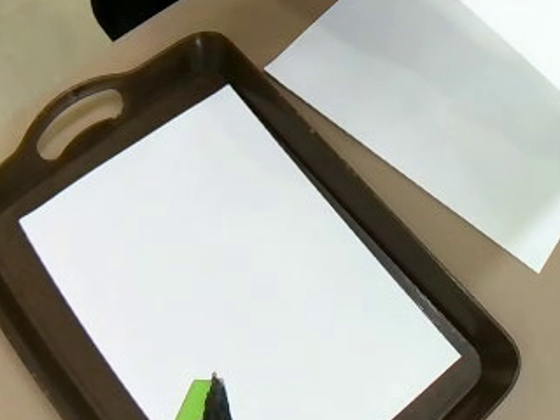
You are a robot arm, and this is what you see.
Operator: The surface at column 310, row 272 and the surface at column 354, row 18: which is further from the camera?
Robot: The surface at column 354, row 18 is more distant.
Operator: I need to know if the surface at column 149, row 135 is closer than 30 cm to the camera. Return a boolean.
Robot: False
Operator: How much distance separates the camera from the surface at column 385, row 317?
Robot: It's roughly 47.2 cm from the lens.
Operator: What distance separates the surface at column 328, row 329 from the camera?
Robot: Roughly 46.7 cm.
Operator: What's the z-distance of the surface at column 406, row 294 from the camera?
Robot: Maybe 47.9 cm.
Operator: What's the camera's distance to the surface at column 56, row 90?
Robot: The camera is 52.5 cm from the surface at column 56, row 90.
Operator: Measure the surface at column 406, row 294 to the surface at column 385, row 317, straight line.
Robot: It's about 2.5 cm.
